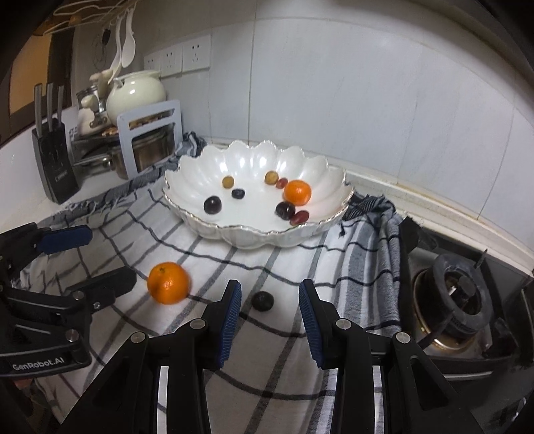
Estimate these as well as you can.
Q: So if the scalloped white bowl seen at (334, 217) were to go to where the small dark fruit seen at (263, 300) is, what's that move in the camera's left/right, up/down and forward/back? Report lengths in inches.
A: 3.1 in left, 3.4 in down, 1.1 in back
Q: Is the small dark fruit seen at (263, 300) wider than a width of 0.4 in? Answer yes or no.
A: yes
